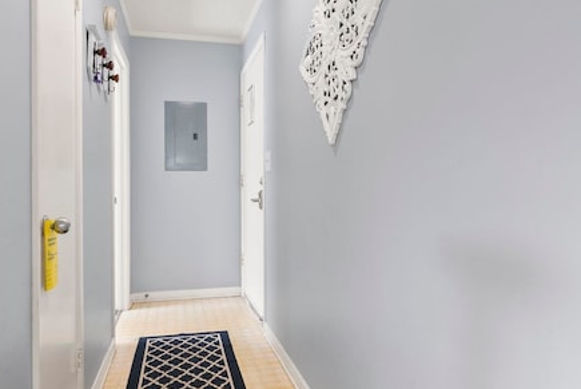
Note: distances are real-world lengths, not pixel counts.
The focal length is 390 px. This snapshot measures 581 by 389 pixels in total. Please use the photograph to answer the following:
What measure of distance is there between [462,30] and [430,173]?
1.10 feet

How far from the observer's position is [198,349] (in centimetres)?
247

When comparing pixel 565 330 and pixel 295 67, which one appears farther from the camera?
pixel 295 67

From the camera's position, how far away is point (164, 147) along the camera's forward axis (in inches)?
136

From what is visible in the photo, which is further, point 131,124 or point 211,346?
point 131,124

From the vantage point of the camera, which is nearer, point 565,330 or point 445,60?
point 565,330

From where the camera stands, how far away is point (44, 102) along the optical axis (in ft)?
3.72

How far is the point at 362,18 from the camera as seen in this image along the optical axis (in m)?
1.24

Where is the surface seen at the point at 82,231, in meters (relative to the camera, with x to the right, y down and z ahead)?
(-0.89, 0.16, 1.59)

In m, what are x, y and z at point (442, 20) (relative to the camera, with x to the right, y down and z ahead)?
(0.36, -0.41, 0.92)

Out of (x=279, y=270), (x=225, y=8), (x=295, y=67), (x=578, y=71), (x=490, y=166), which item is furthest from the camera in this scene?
(x=225, y=8)

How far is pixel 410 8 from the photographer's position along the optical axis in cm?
103

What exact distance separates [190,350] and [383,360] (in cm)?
160

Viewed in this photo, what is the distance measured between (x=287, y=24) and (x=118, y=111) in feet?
5.38

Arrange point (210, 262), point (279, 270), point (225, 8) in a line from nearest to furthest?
point (279, 270) < point (225, 8) < point (210, 262)

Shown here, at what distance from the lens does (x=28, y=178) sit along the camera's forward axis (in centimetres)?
105

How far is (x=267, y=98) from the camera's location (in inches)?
102

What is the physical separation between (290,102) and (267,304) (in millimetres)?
1417

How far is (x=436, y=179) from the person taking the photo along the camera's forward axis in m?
0.97

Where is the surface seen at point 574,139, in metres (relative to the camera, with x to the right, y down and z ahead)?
(0.45, -0.09, 0.64)

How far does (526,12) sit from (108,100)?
2095 millimetres

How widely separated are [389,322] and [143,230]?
9.04 ft

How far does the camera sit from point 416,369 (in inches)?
42.2
